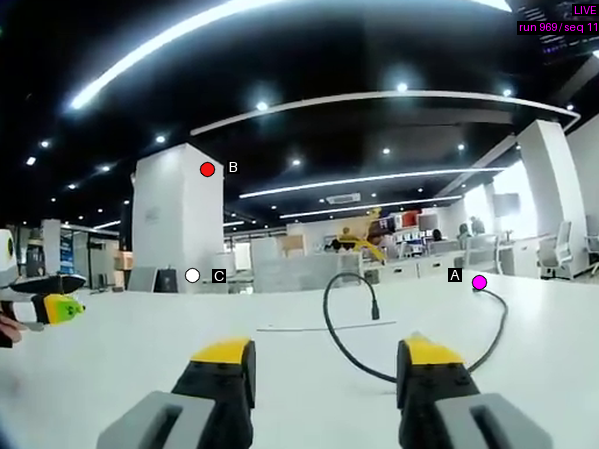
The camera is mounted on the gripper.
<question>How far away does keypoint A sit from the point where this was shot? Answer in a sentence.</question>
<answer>In camera coordinates, keypoint A has a depth of 0.63 metres.</answer>
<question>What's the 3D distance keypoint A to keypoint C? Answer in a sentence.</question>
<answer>Measured point to point, keypoint A and keypoint C are 2.99 metres apart.</answer>
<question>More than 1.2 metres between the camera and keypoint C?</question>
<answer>Yep.</answer>
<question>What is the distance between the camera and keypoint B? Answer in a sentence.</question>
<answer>The distance from the camera to keypoint B is 3.45 metres.</answer>
